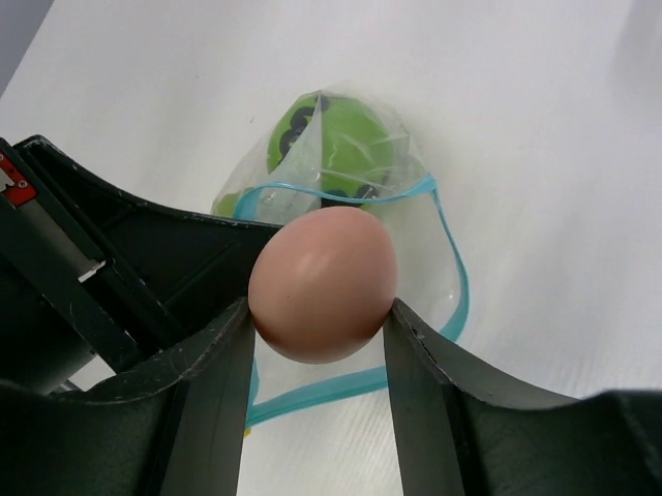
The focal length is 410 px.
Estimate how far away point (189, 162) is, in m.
0.368
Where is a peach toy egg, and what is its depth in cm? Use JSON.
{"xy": [323, 274], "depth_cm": 11.6}
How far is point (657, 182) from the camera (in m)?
0.250
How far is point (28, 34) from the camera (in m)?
0.501
